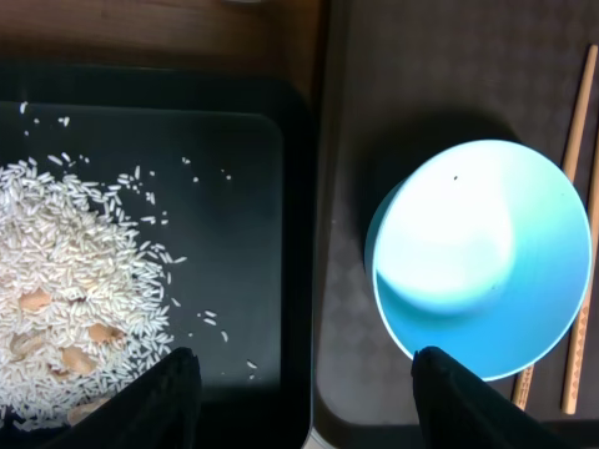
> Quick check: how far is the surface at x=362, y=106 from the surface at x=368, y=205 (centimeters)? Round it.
Approximately 6cm
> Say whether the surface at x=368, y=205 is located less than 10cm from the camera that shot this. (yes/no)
No
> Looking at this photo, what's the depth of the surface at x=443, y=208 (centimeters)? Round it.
Approximately 24cm
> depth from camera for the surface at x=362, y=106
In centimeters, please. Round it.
Approximately 23cm
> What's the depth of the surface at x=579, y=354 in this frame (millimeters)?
Approximately 263mm
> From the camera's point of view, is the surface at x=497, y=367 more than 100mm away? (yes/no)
Yes
